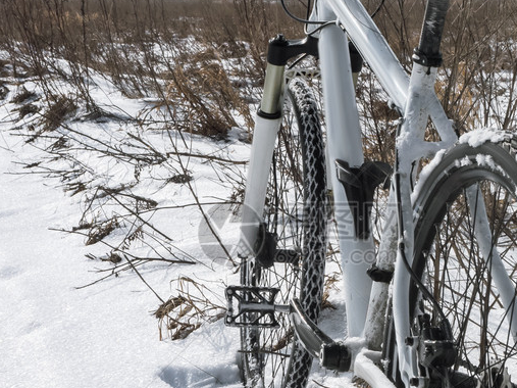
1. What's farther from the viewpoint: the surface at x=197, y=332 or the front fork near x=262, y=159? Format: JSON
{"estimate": "surface at x=197, y=332"}
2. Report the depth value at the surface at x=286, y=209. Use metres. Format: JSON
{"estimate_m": 2.25}
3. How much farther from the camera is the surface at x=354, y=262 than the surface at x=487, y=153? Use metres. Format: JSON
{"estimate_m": 0.49}
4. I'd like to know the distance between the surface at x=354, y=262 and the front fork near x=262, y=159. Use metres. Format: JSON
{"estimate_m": 0.38}
